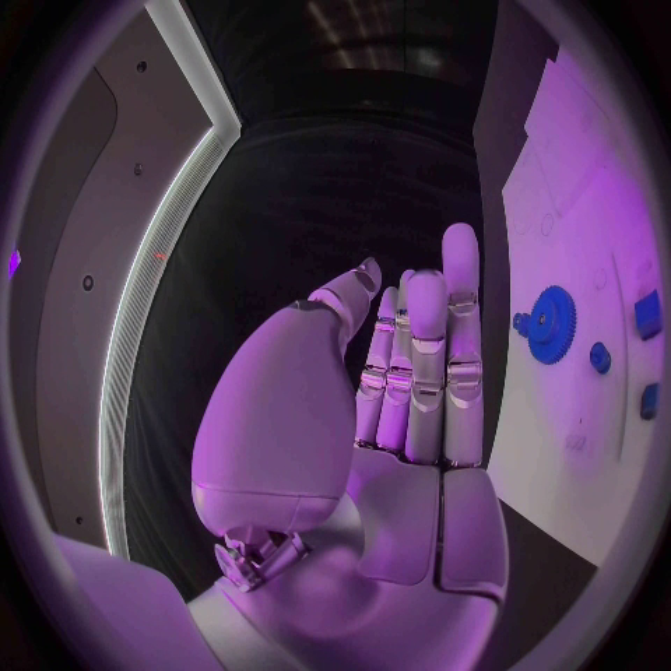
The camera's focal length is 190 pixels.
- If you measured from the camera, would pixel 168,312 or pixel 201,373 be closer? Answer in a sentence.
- Pixel 201,373 is nearer.
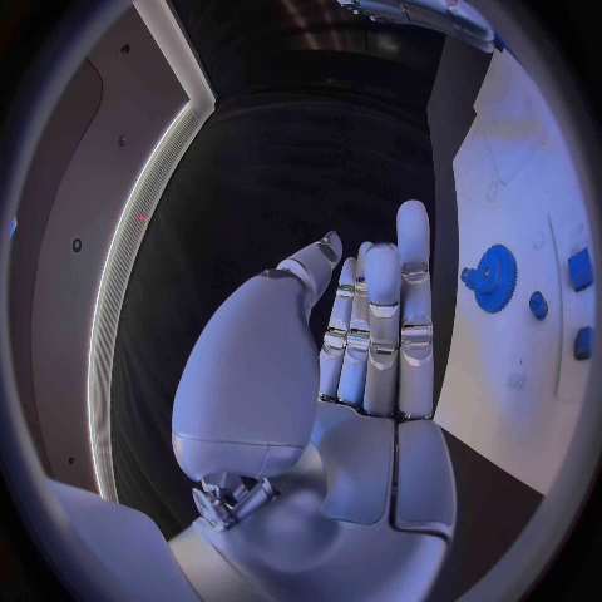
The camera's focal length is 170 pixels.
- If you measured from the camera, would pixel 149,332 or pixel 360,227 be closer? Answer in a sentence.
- Pixel 360,227 is nearer.
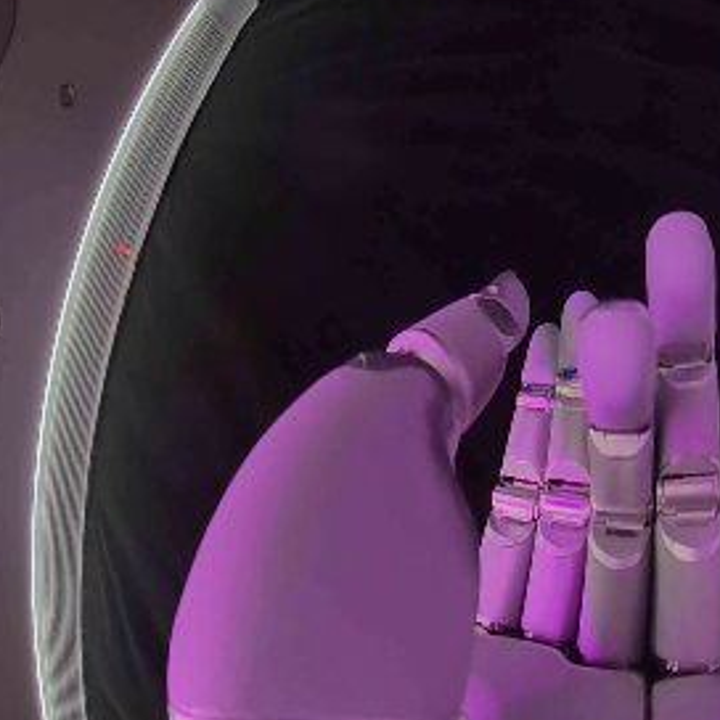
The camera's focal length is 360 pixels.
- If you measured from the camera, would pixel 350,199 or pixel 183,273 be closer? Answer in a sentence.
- Pixel 350,199 is nearer.
